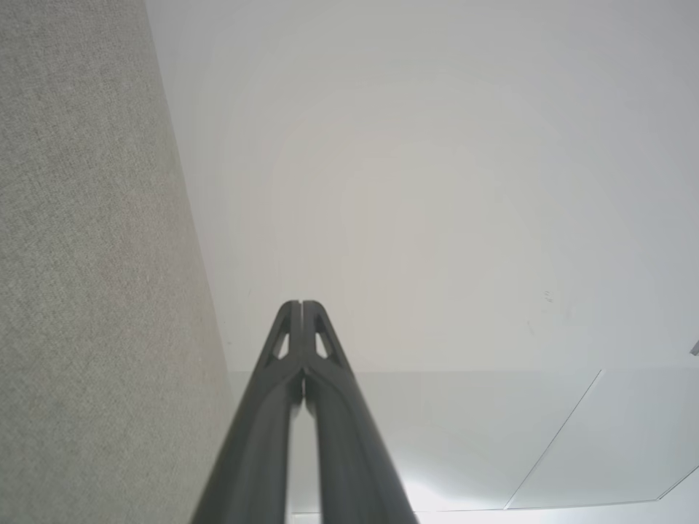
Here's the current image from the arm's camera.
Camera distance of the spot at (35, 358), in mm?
Approx. 148 mm.
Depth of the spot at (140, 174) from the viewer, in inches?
Approx. 9.5 in.
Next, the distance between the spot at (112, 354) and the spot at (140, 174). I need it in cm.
Approx. 12.7 cm.
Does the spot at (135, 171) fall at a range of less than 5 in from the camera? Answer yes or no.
No.
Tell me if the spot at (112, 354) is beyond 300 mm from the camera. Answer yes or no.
No.
